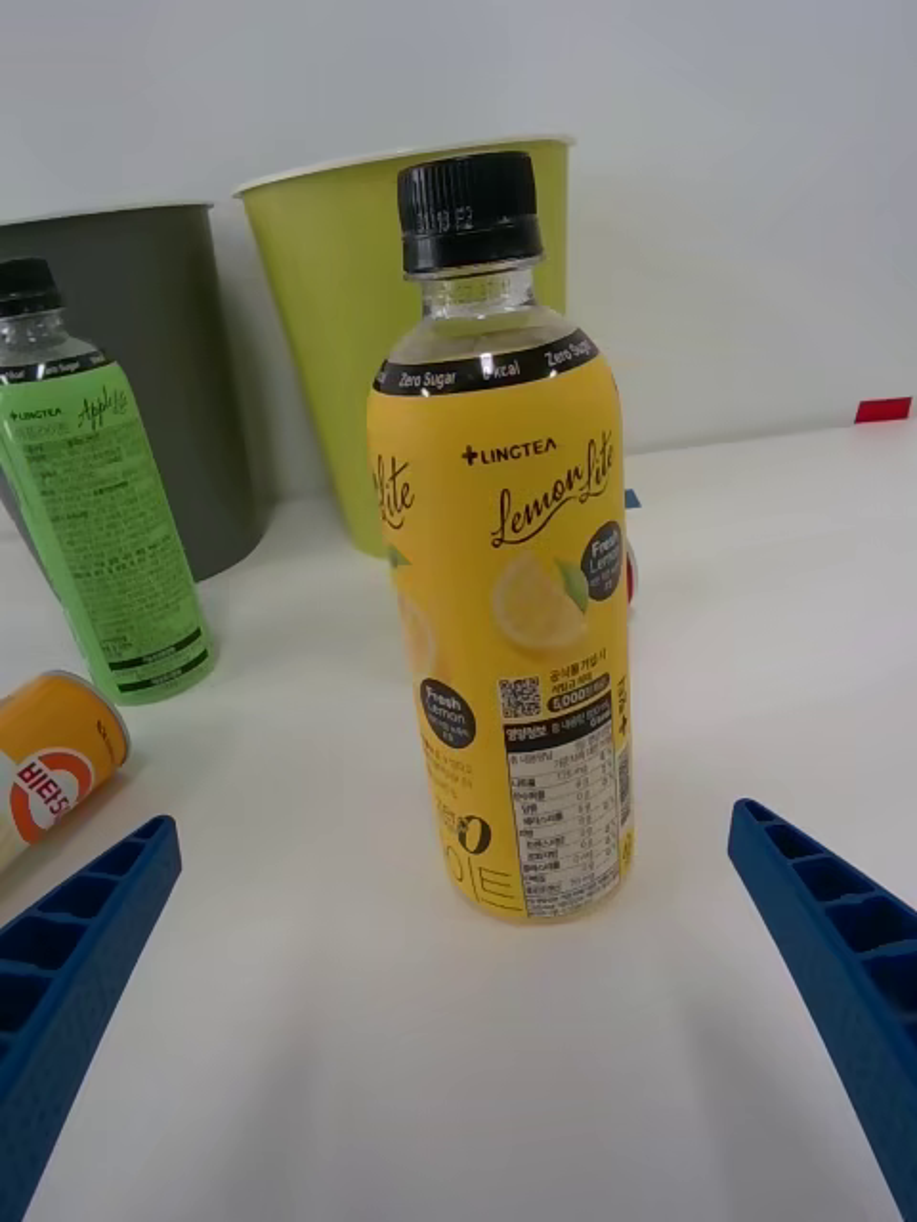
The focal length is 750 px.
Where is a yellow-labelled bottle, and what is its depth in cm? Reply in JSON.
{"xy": [495, 451], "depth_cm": 16.0}
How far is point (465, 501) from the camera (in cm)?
16.5
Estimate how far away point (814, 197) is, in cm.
54.5
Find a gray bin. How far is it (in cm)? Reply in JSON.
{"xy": [153, 294], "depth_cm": 43.2}
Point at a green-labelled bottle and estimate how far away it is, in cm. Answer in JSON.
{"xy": [77, 455], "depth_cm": 32.1}
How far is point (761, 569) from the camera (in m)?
0.42
